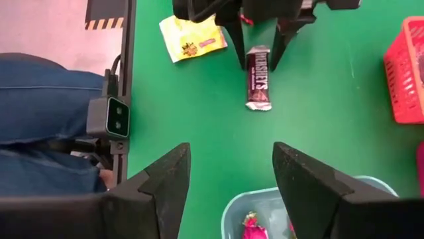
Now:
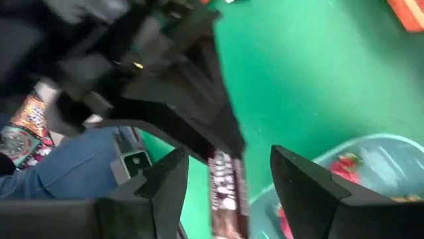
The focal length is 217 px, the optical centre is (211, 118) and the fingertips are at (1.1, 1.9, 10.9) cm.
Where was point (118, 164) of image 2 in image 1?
[99, 102]
